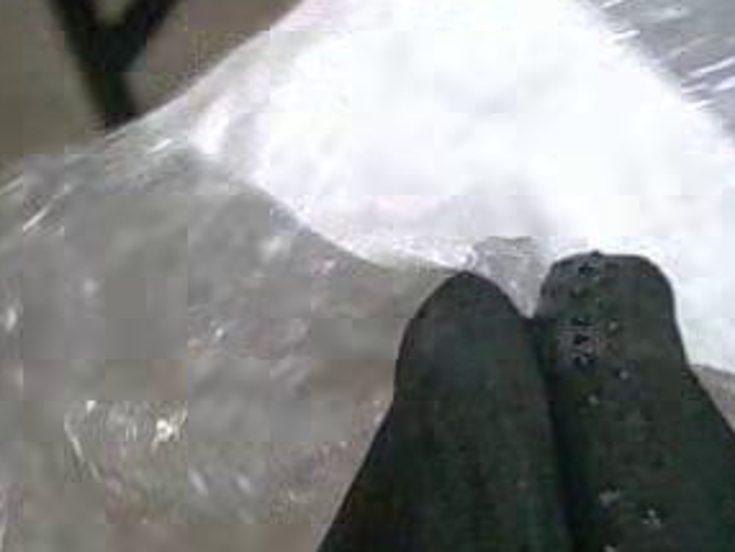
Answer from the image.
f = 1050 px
pixel 499,157 or pixel 497,365 nearer to camera
=> Pixel 497,365.
Need the closer of pixel 430,504 and pixel 209,127 to the camera.
=> Pixel 430,504.
How far is pixel 708,296 beyond pixel 448,414 as seen from the camera? No need to be exact.
=> 4cm.
